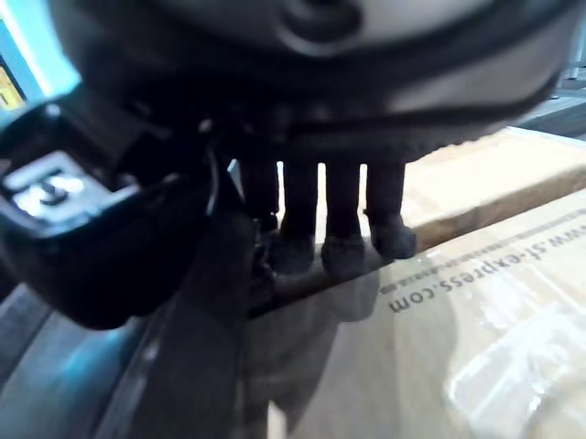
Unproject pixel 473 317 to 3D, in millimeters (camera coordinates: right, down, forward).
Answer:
(68, 36, 108)

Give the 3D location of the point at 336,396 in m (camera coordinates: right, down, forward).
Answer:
(0.013, 0.060, 0.098)

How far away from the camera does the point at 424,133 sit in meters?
0.06

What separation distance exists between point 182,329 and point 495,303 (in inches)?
4.59

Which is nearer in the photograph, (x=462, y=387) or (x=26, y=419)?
(x=26, y=419)

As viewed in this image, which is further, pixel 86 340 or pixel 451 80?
pixel 86 340

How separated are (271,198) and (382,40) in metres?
0.07

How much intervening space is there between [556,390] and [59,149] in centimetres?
15.0

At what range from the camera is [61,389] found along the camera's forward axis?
0.07 metres

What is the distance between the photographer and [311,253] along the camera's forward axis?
0.348ft

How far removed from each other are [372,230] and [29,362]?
118 millimetres

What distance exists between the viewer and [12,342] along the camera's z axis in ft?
0.25

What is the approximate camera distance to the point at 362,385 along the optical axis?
9.9 cm

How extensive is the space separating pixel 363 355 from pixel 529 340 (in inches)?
2.26

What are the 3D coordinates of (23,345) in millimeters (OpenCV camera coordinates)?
(-81, 35, 80)

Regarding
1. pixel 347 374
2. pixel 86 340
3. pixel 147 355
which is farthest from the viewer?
pixel 347 374

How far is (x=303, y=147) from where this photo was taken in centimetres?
6.5

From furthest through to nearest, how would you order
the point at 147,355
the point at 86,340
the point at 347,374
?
the point at 347,374
the point at 86,340
the point at 147,355

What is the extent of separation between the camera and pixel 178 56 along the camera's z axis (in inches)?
1.71

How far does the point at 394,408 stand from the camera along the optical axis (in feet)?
0.30

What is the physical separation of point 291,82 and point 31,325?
4.11 inches

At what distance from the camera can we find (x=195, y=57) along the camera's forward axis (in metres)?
0.04

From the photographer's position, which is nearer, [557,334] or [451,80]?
[451,80]
